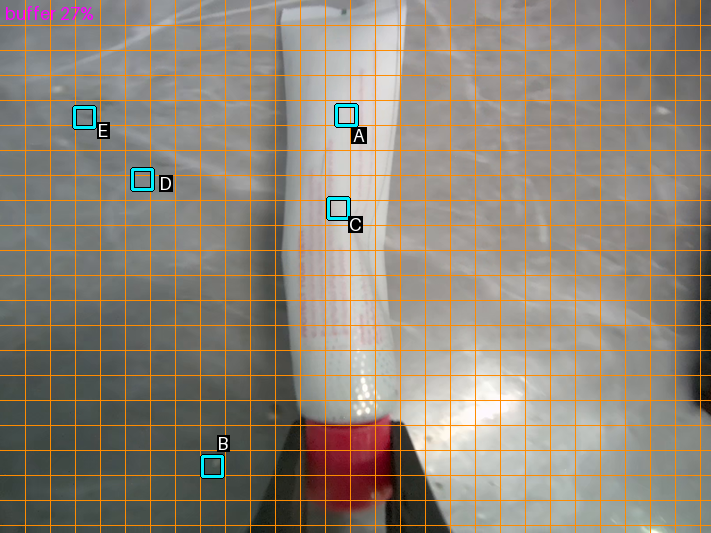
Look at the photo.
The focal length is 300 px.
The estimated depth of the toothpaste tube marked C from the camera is 94 millimetres.
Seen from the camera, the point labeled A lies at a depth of 104 millimetres.
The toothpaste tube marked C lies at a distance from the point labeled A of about 33 millimetres.
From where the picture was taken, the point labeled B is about 95 millimetres away.
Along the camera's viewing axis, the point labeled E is 107 millimetres out.
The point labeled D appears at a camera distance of 106 millimetres.
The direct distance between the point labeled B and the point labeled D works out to 95 millimetres.
